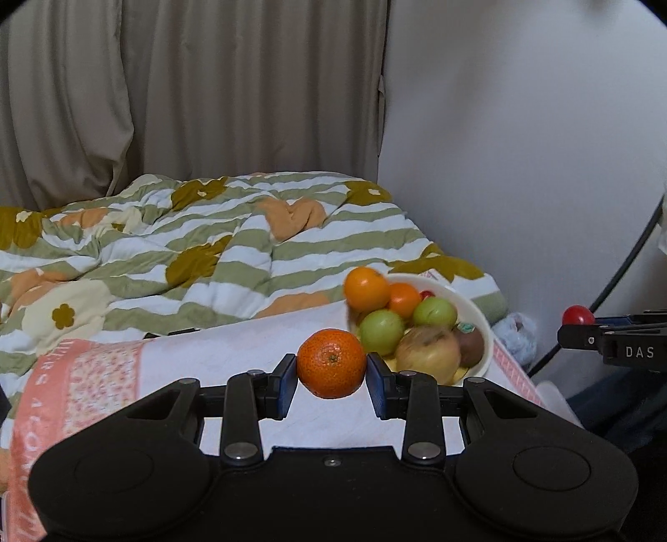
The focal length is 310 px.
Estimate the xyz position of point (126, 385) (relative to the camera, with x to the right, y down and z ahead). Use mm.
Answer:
(-246, 111, 298)

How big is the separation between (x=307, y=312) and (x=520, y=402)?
0.37 metres

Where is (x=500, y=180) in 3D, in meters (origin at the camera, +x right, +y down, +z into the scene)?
(0.495, -0.327, 0.787)

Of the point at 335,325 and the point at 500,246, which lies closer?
the point at 335,325

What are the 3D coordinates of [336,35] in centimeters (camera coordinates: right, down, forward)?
(1.5, -111.0, 101.4)

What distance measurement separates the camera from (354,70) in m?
1.15

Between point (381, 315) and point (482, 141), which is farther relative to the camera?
point (482, 141)

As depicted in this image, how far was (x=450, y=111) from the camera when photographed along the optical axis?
2.890 ft

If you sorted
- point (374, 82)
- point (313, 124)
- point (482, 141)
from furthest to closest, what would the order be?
point (313, 124)
point (374, 82)
point (482, 141)

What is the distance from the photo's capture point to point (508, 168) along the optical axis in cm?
74.3

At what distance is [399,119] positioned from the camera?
1152 millimetres

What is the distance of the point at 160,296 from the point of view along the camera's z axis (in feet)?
2.18

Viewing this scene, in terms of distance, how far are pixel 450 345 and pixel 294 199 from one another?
0.88 m

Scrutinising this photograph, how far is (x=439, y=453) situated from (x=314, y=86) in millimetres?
1465

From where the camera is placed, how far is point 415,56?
92.5 cm

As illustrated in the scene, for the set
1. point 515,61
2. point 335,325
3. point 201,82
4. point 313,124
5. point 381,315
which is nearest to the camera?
point 381,315

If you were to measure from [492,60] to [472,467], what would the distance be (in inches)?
40.61

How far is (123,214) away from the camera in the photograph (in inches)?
34.48

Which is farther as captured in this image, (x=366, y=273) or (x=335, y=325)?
(x=335, y=325)

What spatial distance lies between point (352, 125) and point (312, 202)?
640 mm

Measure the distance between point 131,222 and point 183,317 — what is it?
561 millimetres

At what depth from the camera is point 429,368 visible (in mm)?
299

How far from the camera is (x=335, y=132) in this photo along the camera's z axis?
136.9 centimetres
